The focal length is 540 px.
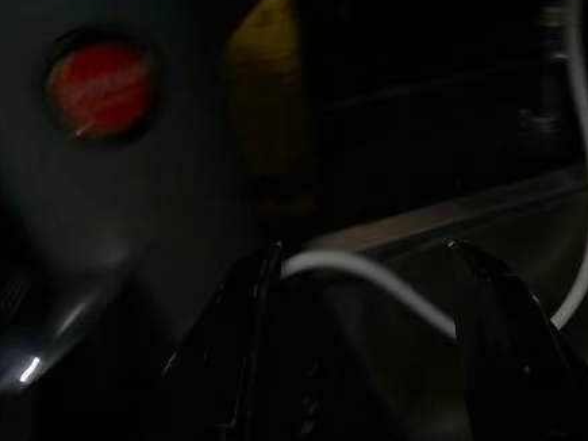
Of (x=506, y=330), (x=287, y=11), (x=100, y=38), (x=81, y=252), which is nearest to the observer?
(x=506, y=330)

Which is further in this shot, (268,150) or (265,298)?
(268,150)

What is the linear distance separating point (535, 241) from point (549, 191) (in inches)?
1.69

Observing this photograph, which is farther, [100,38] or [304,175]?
[304,175]

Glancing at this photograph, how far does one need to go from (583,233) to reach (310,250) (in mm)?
241

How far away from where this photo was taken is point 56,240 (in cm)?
25.3

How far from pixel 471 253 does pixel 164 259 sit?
193 mm

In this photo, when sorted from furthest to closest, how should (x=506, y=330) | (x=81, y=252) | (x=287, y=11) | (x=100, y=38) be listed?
1. (x=287, y=11)
2. (x=81, y=252)
3. (x=100, y=38)
4. (x=506, y=330)

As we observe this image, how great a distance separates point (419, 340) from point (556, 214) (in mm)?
156

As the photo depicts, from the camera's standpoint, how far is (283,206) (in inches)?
16.42

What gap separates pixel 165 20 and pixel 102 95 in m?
0.040

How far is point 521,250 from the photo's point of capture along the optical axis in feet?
1.434

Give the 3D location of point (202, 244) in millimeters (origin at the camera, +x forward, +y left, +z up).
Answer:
(274, 46, -12)

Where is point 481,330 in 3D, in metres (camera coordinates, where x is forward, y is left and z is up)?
(0.086, -0.030, -0.018)

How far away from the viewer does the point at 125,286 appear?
0.261 meters

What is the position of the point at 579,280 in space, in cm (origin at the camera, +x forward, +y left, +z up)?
(44.1, -24.1, -5.1)

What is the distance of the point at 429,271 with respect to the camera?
16.22 inches

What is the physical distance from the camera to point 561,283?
17.91 inches

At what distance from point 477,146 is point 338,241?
0.164 m

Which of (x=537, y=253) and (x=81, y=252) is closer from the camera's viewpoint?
(x=81, y=252)

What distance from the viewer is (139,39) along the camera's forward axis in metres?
0.214

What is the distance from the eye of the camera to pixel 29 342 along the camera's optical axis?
0.231m

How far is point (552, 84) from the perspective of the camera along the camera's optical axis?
445mm
